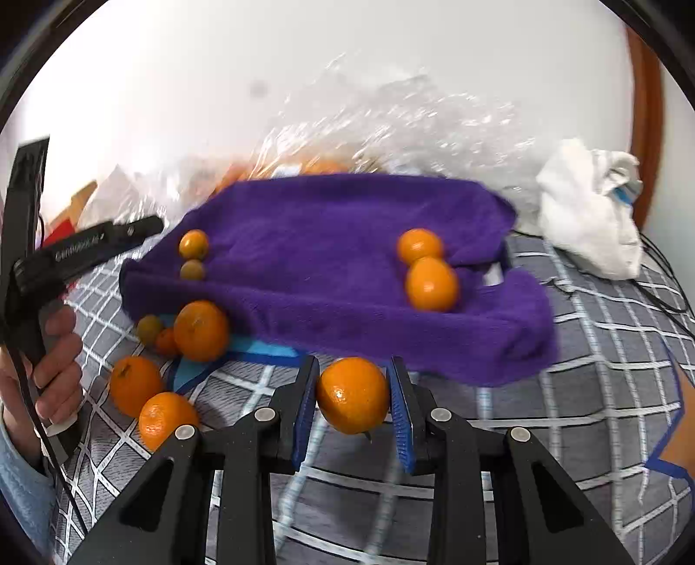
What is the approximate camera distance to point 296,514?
9.6cm

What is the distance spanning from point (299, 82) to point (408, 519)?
0.526 meters

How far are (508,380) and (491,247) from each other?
0.328 ft

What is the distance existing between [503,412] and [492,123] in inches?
14.59

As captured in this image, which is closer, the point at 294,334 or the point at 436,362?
the point at 436,362

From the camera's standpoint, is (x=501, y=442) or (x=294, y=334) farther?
(x=294, y=334)

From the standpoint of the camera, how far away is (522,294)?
135mm

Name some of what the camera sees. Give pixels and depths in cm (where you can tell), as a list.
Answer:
- purple towel (330, 244): 24.2 cm
- grid-patterned counter (587, 391)

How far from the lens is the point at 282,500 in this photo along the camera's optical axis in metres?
0.101

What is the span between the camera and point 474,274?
0.190 metres

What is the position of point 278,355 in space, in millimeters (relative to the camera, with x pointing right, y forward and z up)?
(-48, 167, -38)

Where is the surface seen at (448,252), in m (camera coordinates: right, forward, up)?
(0.080, 0.210, 0.037)

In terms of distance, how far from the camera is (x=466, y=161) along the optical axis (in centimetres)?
32.1

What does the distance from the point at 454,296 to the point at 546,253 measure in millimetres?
138

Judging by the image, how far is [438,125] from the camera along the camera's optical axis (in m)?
0.313

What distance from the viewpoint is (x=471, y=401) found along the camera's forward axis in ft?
0.431

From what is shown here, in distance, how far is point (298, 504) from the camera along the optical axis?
100 millimetres

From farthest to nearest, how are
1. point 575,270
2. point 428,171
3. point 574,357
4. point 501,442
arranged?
point 428,171
point 575,270
point 574,357
point 501,442
